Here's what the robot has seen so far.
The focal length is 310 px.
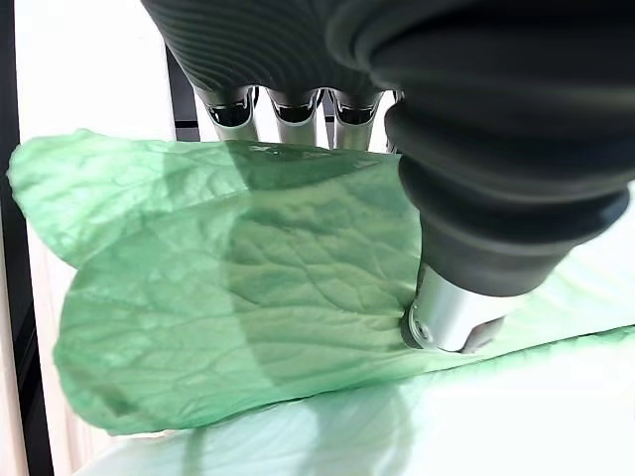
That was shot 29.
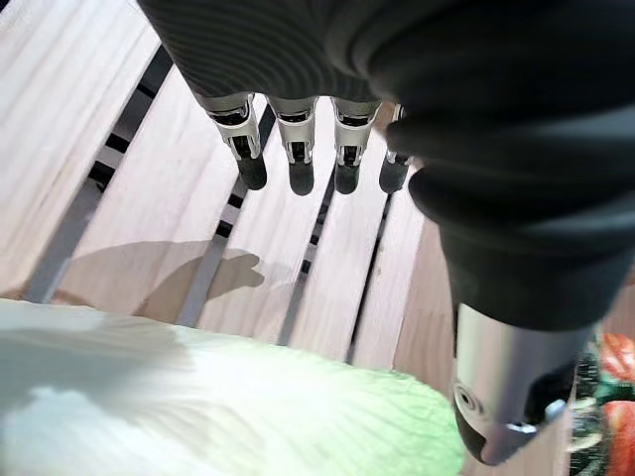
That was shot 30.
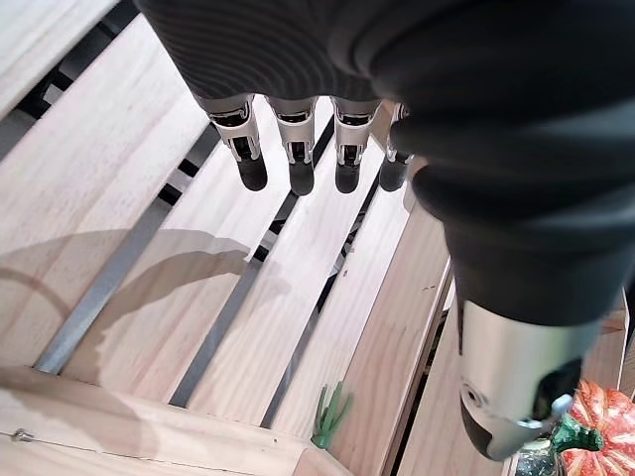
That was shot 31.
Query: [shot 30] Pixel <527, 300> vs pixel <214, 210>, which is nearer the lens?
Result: Between pixel <527, 300> and pixel <214, 210>, the one more in the foreground is pixel <527, 300>.
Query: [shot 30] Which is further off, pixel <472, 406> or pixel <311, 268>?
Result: Comparing how far pixel <472, 406> and pixel <311, 268> are from the camera, the farther is pixel <311, 268>.
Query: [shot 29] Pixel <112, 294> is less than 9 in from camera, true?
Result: Yes
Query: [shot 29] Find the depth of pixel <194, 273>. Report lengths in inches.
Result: The z-distance from the camera to pixel <194, 273> is 4.1 in.
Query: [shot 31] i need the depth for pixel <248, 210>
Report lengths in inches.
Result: The distance from the camera to pixel <248, 210> is 9.0 in.
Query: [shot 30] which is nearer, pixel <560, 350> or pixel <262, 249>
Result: Between pixel <560, 350> and pixel <262, 249>, the one that comes first in depth is pixel <560, 350>.
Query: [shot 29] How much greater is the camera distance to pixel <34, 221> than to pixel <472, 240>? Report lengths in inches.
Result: The range offset of pixel <34, 221> beyond pixel <472, 240> is 1.8 in.
